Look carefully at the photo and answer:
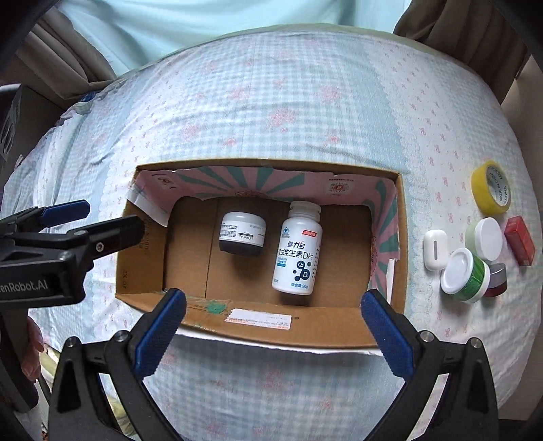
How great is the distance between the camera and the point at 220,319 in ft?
0.634

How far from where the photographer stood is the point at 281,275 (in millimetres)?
224

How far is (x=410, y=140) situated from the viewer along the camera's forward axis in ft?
0.854

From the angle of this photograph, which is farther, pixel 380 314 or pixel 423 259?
pixel 423 259

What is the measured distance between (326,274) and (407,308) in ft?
0.436

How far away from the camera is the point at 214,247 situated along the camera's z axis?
282mm

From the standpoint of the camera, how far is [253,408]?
22.8 centimetres

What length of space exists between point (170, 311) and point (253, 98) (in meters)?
0.362

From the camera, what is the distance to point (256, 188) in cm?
24.5

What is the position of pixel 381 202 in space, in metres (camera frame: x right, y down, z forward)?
(0.124, -0.034, 0.212)

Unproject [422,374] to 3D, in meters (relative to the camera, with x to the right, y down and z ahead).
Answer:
(0.052, 0.049, 0.044)

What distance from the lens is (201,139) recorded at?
32.2 centimetres

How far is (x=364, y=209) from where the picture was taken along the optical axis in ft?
0.846

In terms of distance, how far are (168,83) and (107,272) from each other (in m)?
0.467

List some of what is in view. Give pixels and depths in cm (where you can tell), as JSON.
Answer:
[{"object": "tall white vitamin bottle", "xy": [298, 257], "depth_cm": 22.1}, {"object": "small dark red jar", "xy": [496, 279]}, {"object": "small white cream jar", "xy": [242, 232], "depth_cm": 23.3}, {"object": "open cardboard box", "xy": [343, 331], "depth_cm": 17.5}, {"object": "white earbud case", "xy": [435, 249], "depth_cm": 22.2}, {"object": "red box", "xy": [519, 239]}]

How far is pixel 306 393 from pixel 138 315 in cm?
30.1

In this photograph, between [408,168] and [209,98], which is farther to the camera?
[209,98]

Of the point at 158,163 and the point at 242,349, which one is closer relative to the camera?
the point at 158,163
